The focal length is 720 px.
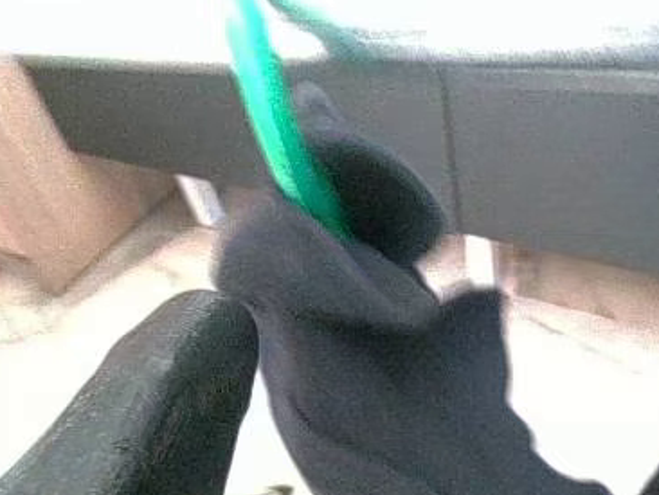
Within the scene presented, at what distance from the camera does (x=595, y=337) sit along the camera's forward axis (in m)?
1.029

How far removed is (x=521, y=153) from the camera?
0.830m

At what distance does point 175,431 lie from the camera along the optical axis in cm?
7.3

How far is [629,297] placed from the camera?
106.8cm

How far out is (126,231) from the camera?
1441 mm

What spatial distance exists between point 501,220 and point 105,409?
2.856 ft

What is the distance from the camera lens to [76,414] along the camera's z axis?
0.235 ft

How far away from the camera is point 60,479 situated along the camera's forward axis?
0.207 ft

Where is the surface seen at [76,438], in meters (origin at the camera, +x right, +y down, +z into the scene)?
(-0.023, 0.017, 0.068)

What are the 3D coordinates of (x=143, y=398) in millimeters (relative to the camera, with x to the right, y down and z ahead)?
(-18, 15, 73)

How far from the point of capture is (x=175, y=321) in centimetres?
9.0

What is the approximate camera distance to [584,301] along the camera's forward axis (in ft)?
3.563

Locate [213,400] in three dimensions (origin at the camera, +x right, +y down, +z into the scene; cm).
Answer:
(-1.3, 1.8, 8.3)

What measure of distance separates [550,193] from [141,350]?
0.815m
